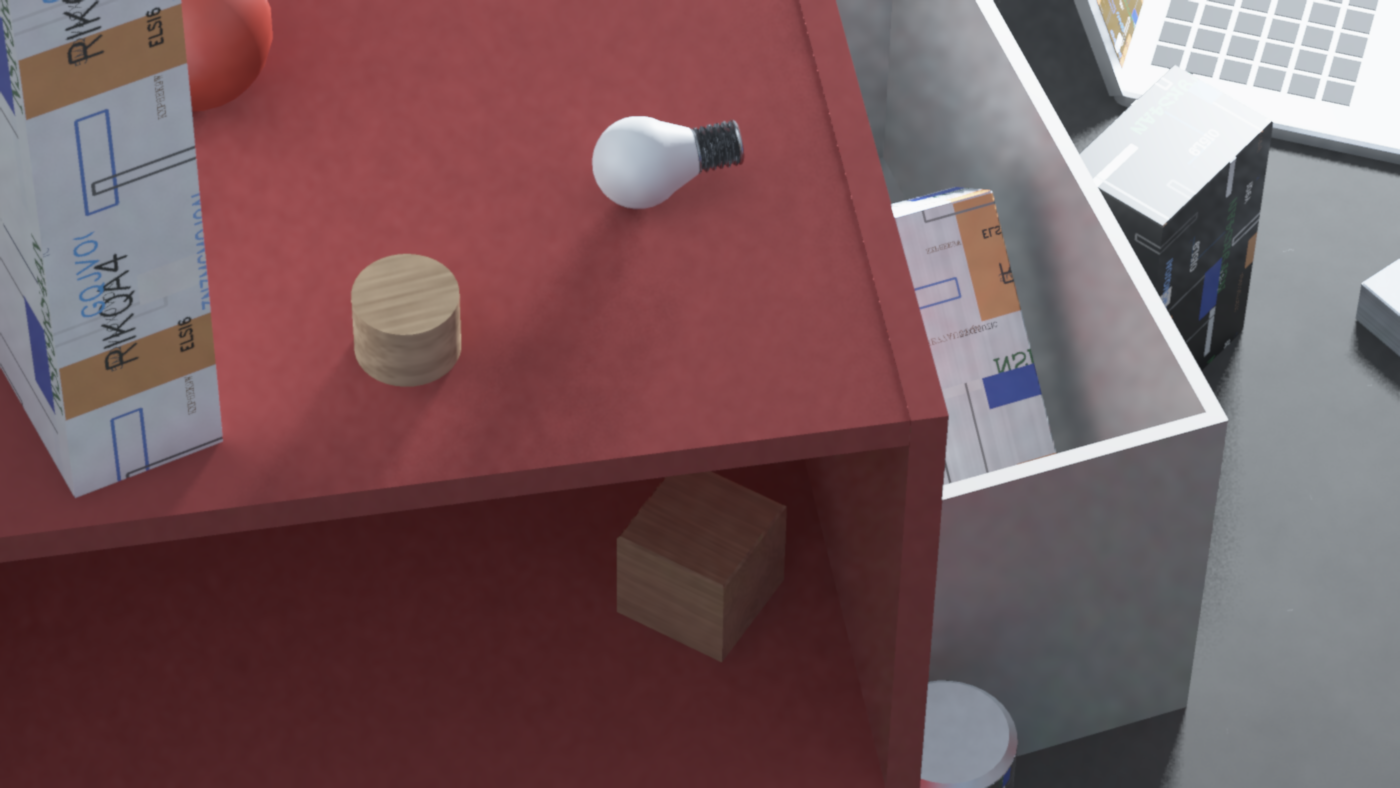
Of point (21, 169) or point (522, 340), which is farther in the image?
point (522, 340)

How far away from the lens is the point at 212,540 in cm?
195.6

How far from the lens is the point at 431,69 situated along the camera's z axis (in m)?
1.824

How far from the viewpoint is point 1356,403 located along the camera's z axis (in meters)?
2.592

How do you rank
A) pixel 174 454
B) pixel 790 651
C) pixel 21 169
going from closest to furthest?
pixel 21 169
pixel 174 454
pixel 790 651

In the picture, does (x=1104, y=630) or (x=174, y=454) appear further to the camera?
(x=1104, y=630)

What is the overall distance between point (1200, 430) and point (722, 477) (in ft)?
1.431

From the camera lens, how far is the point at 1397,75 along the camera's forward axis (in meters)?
2.729

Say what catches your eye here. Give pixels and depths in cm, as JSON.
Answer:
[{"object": "bulb", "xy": [660, 158], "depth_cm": 175.9}]

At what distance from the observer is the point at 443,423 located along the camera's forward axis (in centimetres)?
171.5

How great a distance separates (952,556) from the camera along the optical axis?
2299 mm

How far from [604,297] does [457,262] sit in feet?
0.179

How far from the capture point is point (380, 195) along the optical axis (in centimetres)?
178.3

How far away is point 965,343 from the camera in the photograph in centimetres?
243.1

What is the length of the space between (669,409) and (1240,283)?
91.2 centimetres

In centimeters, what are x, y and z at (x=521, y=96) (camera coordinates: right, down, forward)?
(-6.5, -10.8, 181.6)

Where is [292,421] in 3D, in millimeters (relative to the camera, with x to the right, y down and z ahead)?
(-140, 9, 1715)

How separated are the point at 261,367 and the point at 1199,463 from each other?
69.9 cm
